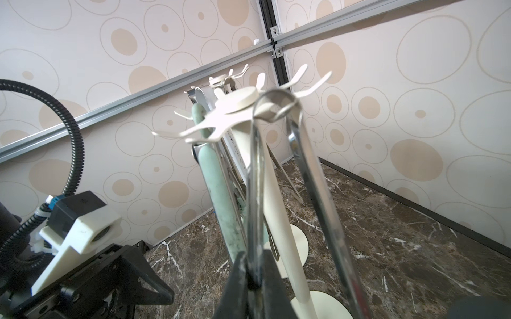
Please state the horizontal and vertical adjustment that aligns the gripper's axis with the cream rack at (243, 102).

0.7 centimetres to the left; 7.0 centimetres up

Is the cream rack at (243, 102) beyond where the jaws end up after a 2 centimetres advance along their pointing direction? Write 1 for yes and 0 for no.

1

